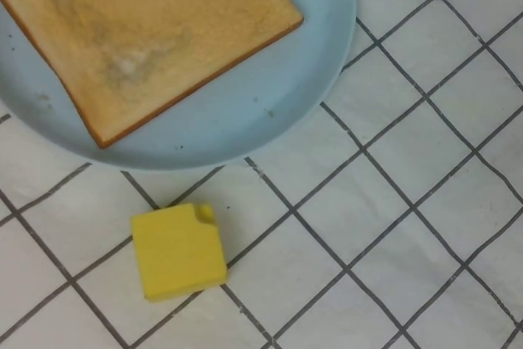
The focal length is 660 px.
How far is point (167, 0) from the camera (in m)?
0.32
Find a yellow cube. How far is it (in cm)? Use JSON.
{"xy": [175, 238], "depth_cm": 28.6}
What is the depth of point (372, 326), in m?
0.33
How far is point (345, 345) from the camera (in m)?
0.32
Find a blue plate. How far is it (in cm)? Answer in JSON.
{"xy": [251, 104], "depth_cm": 34.1}
